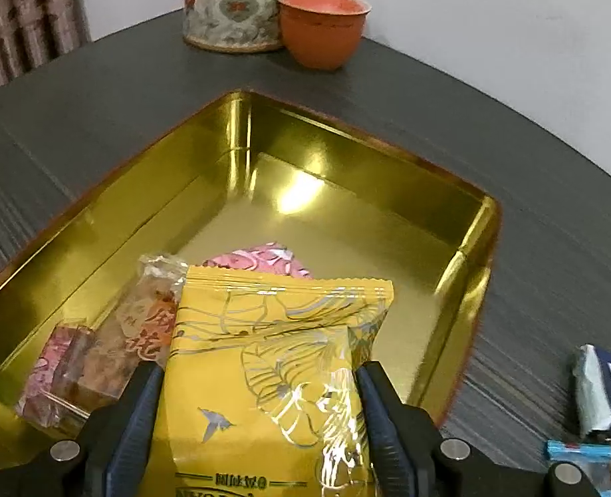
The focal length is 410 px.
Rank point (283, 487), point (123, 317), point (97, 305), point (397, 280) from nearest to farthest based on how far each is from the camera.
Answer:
point (283, 487) < point (123, 317) < point (97, 305) < point (397, 280)

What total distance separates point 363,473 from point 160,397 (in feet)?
0.187

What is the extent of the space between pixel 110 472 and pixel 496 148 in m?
0.367

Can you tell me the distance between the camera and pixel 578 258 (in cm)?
26.3

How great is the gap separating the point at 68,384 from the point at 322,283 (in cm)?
10.3

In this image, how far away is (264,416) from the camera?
9.8cm

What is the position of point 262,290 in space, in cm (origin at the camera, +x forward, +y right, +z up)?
(13.4, -1.4, -1.4)

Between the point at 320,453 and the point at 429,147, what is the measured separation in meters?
0.277

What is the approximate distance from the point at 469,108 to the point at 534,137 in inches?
2.92

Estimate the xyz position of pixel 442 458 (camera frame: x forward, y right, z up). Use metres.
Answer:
(0.073, 0.029, -0.042)

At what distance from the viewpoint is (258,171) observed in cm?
26.3

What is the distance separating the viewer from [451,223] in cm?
23.0

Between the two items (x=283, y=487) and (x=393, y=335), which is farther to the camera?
(x=393, y=335)

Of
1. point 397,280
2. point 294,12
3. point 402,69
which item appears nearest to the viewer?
point 397,280

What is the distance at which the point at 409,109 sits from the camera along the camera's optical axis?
0.353m

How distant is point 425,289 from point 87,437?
187 mm

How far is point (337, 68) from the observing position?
1.253ft

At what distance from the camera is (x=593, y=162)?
36.0 cm

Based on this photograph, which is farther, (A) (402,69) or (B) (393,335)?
(A) (402,69)

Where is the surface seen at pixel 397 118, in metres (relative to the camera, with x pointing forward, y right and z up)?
(0.339, 0.081, 0.112)

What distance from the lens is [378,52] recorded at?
1.417ft

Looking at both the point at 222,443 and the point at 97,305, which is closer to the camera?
the point at 222,443

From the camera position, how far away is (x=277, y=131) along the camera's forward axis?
0.252 meters
